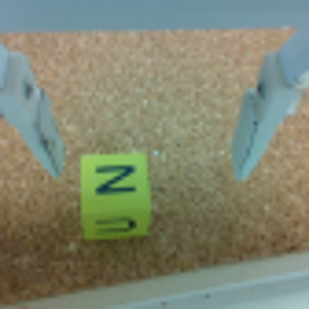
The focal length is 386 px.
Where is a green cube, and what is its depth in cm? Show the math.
Location: (116, 197)
Opposite edges: (116, 156), (116, 237)
Apparent size = 237 − 156 = 81 px
Real size ≈ 4.4 cm
Distance = focal length × real size / apparent size = 386 × 4.4 / 81 = 21.0 cm
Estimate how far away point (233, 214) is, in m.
0.229
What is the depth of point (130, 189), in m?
0.198
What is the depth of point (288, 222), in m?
0.228
